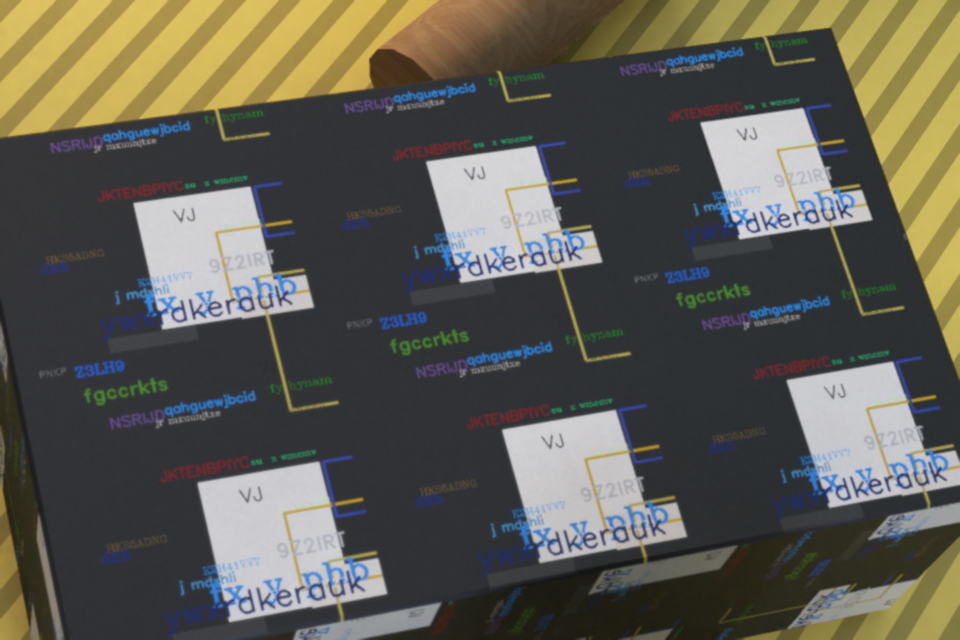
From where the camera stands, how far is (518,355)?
42.9 cm

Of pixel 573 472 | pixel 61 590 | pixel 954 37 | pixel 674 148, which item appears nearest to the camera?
pixel 61 590

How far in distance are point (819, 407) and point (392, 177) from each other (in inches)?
3.37

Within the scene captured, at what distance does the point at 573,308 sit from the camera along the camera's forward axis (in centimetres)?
43.5

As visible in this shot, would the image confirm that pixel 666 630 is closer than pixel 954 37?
Yes

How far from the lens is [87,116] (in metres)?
0.505

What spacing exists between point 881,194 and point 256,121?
0.380 feet

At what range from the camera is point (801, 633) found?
48.4 cm

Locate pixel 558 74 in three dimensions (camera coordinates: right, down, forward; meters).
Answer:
(0.014, -0.045, 0.456)

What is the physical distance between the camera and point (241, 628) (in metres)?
0.398

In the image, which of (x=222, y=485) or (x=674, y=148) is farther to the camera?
(x=674, y=148)

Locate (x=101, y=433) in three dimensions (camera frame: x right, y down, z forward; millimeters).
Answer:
(-62, 19, 408)

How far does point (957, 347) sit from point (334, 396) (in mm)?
160

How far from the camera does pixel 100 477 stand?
40.5 cm

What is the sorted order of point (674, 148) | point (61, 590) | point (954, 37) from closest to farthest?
point (61, 590), point (674, 148), point (954, 37)

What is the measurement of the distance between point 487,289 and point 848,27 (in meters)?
0.154

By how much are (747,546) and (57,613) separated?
4.61 inches

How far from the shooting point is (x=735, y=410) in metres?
0.432

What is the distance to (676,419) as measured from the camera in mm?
429

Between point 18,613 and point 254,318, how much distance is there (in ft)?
0.261

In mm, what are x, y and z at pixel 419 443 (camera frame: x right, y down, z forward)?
(-10, 21, 418)

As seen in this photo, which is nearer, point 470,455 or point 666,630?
point 470,455

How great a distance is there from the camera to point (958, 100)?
54.7 centimetres
